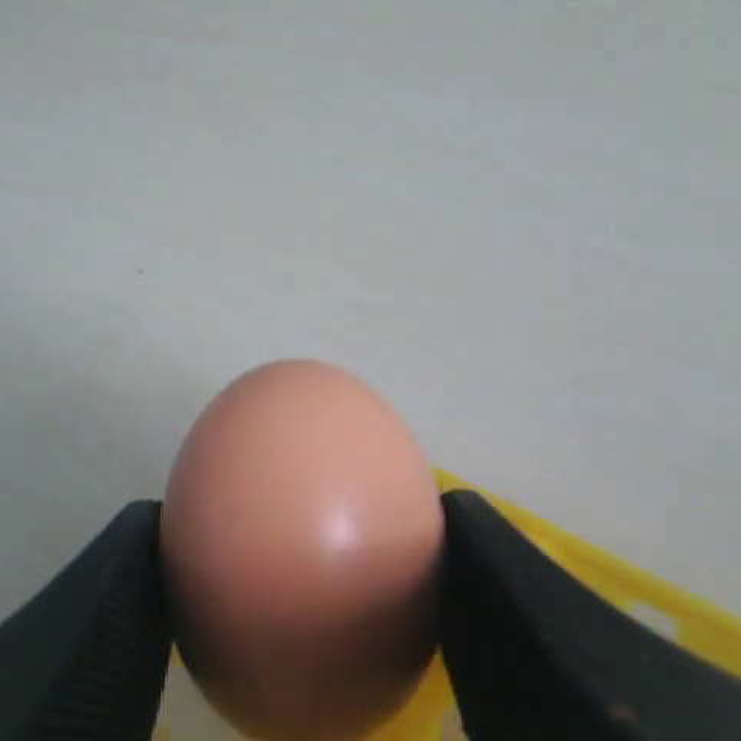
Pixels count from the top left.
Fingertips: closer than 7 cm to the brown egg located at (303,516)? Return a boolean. true
